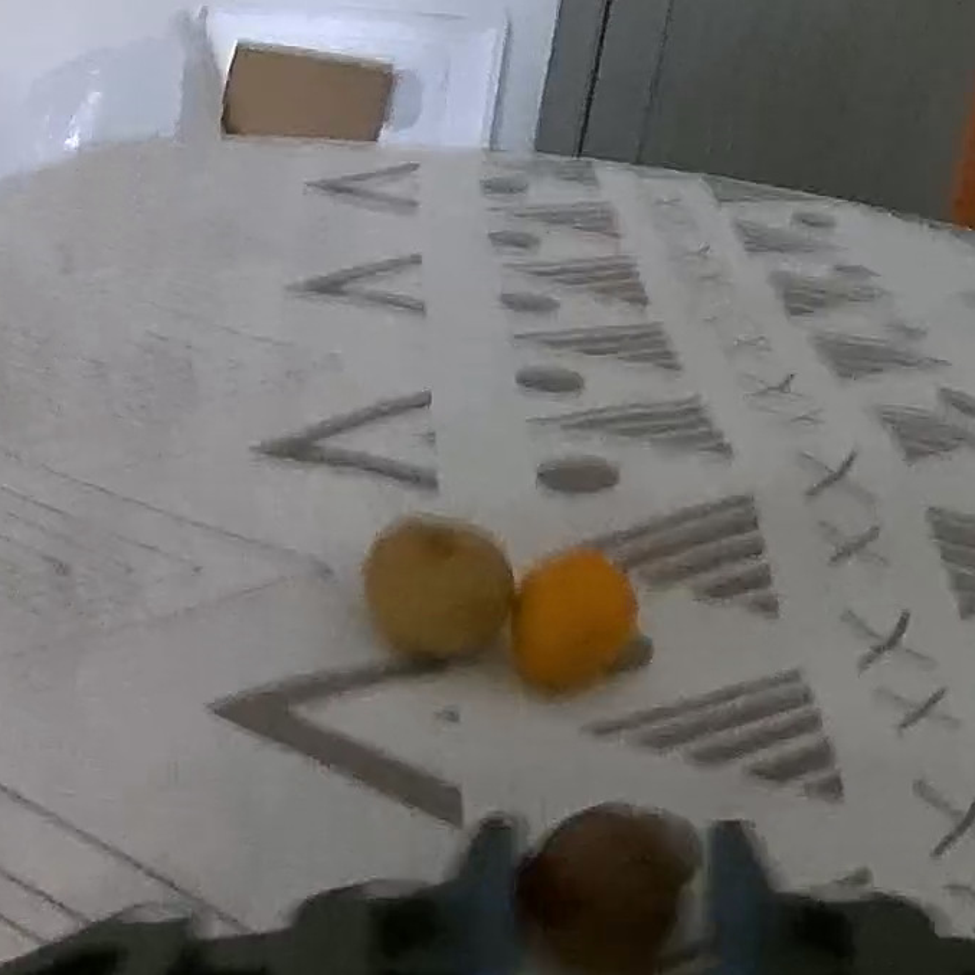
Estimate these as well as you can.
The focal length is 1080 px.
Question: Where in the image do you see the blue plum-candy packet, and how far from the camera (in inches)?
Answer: The camera can't see the blue plum-candy packet from here.

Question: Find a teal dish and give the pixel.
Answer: I can't find the teal dish in this picture.

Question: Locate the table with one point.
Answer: (82, 438)

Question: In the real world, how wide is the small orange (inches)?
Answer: 1.0 in

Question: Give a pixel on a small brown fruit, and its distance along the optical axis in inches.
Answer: (608, 887), 5.5 in

